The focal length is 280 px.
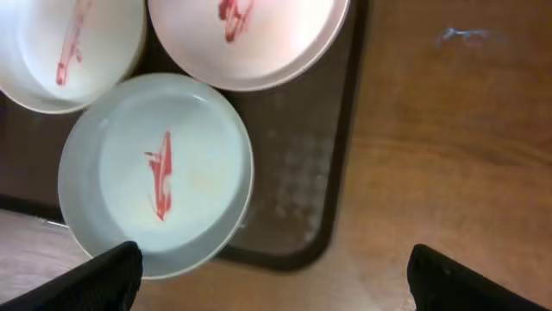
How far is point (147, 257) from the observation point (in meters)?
0.263

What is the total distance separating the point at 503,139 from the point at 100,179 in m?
0.383

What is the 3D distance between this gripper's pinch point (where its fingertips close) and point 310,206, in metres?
0.172

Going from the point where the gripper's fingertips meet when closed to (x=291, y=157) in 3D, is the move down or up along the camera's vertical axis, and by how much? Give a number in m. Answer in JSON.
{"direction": "up", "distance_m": 0.032}

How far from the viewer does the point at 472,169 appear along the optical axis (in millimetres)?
248

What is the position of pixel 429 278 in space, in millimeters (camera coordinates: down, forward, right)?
(37, 83, 46)

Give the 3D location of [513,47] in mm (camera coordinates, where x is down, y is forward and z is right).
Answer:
(-97, 252, 218)

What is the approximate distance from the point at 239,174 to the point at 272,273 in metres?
0.099

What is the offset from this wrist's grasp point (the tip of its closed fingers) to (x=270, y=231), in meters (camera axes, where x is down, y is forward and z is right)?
(0.039, 0.171, -0.003)

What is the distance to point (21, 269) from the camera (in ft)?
0.975

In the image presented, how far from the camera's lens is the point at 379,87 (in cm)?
26.3

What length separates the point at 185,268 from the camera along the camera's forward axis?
0.796ft

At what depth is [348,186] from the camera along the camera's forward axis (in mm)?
260

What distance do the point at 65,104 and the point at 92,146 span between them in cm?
6.5

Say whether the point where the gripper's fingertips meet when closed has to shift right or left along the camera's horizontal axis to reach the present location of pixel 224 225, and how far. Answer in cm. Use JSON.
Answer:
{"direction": "left", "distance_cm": 4.4}

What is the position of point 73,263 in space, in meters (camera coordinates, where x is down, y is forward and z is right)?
(0.114, 0.290, -0.209)

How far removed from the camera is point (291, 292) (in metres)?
0.260

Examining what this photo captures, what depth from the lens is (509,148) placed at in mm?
246

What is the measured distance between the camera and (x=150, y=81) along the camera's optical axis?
0.271 meters

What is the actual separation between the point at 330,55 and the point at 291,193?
0.450ft

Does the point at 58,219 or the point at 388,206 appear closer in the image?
the point at 388,206

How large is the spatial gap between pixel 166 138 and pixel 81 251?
15.0cm

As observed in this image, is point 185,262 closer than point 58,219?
Yes

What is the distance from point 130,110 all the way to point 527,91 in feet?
1.226
